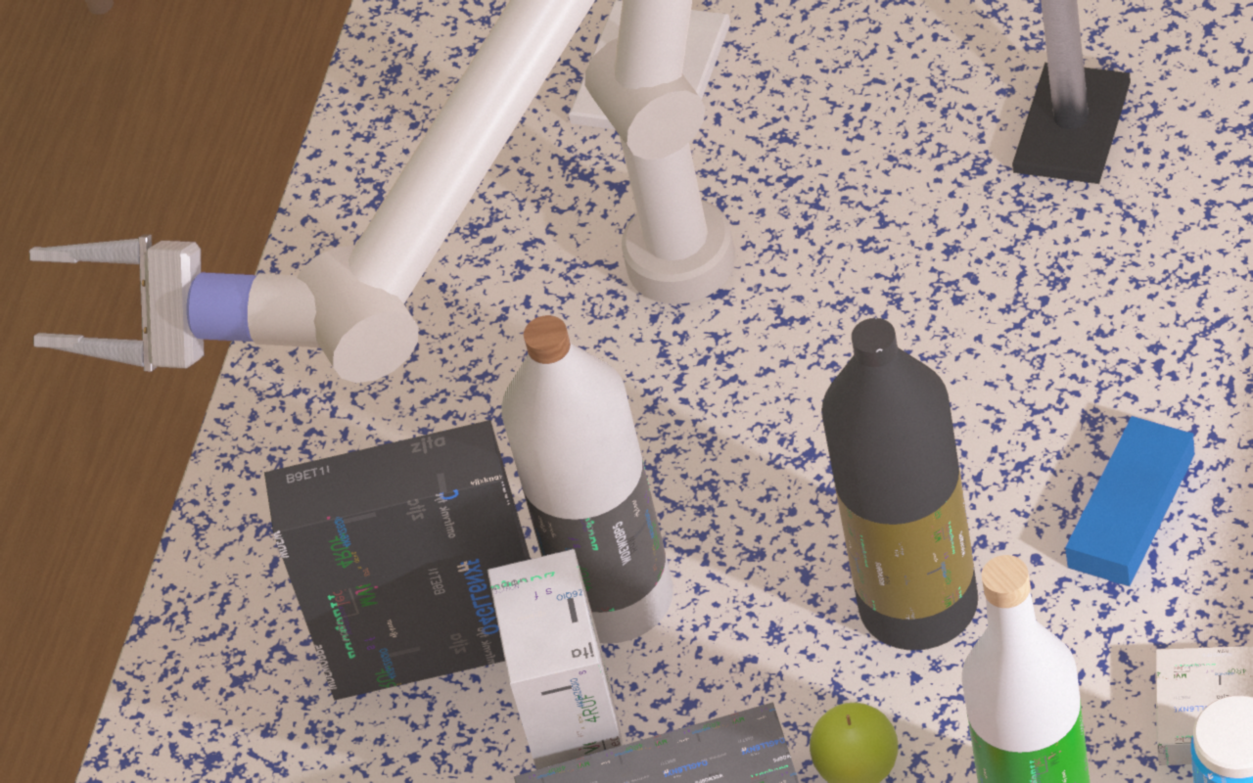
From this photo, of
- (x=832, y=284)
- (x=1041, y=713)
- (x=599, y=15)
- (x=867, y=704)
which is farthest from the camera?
(x=599, y=15)

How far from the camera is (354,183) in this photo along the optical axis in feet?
11.33

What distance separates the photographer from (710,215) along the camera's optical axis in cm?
332.9

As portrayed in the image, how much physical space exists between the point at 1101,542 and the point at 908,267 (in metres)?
0.32

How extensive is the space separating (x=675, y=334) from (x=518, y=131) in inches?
10.18

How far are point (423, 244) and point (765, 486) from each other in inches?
15.13

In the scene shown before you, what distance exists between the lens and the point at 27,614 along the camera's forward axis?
418.4cm

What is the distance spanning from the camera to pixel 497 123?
2.97 meters

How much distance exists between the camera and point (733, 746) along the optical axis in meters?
2.98

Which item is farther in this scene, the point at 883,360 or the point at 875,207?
the point at 875,207

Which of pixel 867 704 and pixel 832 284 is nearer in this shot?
pixel 867 704

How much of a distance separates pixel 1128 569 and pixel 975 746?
0.853 ft

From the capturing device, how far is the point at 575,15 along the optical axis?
297.5cm

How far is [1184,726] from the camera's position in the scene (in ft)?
9.80

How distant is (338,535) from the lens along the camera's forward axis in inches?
117.87

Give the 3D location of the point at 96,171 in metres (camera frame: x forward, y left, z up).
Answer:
(4.532, 0.560, 0.232)

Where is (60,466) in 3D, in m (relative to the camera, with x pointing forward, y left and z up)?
(4.293, 0.567, -0.075)
